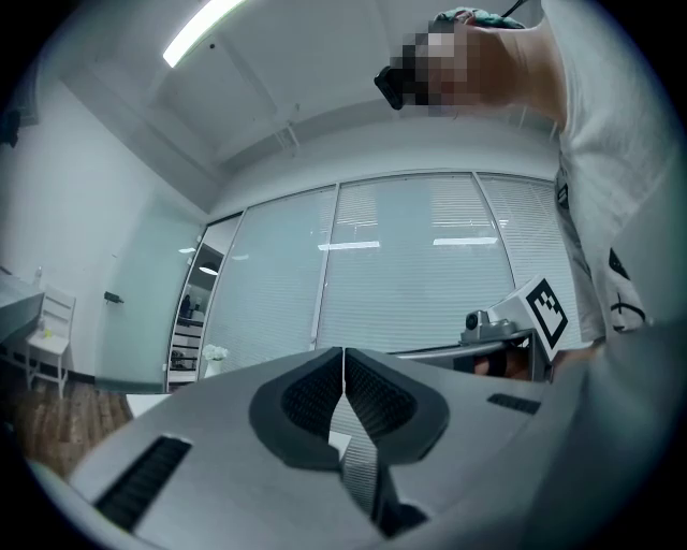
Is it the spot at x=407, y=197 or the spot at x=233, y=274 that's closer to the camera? spot at x=407, y=197
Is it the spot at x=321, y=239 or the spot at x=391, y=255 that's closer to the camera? spot at x=391, y=255
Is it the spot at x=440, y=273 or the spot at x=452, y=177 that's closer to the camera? spot at x=440, y=273
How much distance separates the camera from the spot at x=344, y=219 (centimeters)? 110.1
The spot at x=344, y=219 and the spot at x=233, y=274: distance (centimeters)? 106.1
